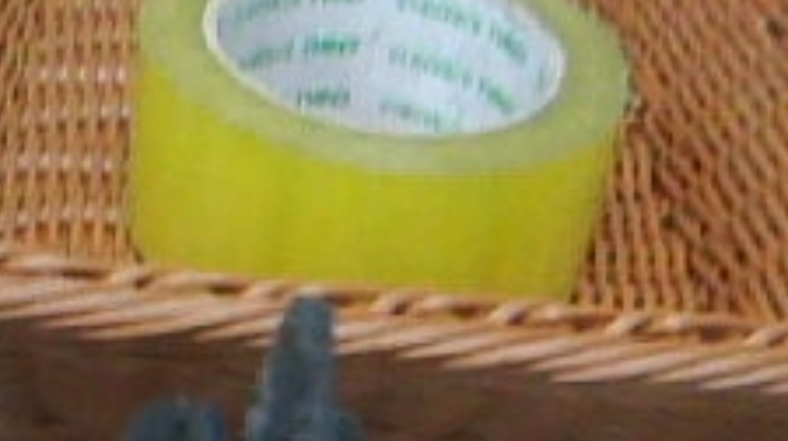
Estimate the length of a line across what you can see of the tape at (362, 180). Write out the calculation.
Actual size ≈ 10.2 cm
Opposite edges: (133, 89), (615, 128)
Size in pixels = √((615 - 133)² + (128 - 89)²) = 484 px
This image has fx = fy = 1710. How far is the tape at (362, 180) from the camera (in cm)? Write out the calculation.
Distance = focal length × actual size / size in pixels = 1710 × 10.2 / 484 = 36.0 cm
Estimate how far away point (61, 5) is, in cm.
49.5
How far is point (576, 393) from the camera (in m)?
0.306
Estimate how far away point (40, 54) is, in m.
0.472
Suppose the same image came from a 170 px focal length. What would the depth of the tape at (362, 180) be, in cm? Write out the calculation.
Distance = focal length × actual size / size in pixels = 170 × 10.2 / 484 = 3.6 cm
